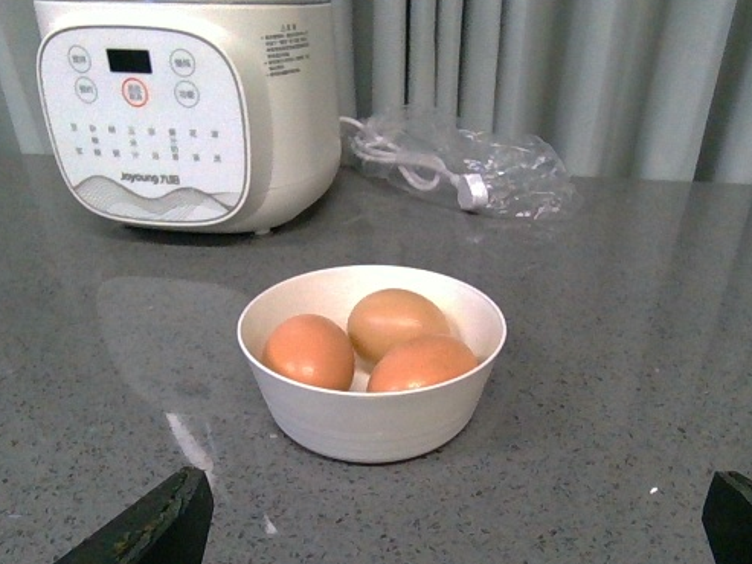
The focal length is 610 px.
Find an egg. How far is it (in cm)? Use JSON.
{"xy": [307, 349], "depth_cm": 26.3}
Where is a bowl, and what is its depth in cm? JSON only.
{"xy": [354, 426], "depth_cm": 23.6}
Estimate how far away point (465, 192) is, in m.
0.548
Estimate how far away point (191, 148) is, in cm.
41.7
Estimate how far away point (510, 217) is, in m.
0.545
